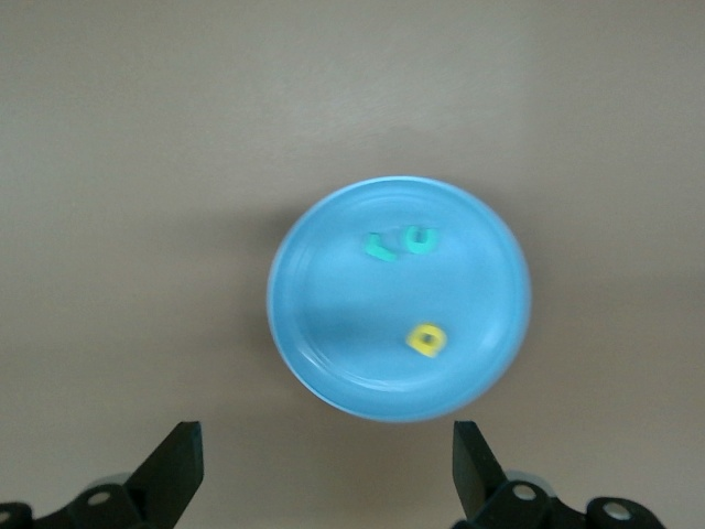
the spot at pixel (x=485, y=311) distance to camera ... 34.4 centimetres
the spot at pixel (x=382, y=79) range from camera ... 31.5 centimetres
depth of the spot at pixel (x=152, y=409) ... 37.7 centimetres
range to the spot at pixel (x=305, y=154) ... 32.7 centimetres
the spot at pixel (x=288, y=505) camera depth ... 40.2 centimetres
